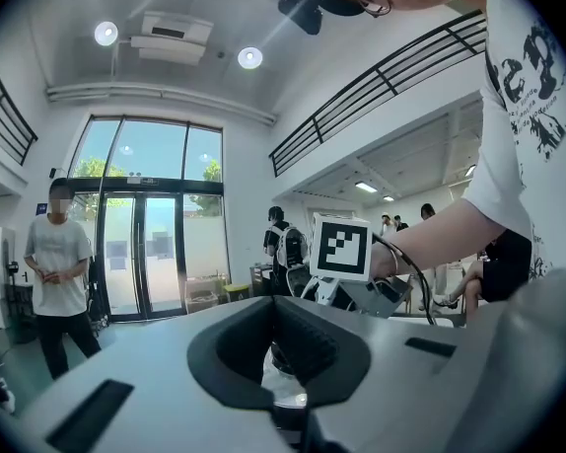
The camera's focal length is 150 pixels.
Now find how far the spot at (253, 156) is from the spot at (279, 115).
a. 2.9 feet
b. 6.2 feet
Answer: b
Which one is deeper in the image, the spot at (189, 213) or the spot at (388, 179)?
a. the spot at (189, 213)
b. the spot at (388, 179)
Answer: b
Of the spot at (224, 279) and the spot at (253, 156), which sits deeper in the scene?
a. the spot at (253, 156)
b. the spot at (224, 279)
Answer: a
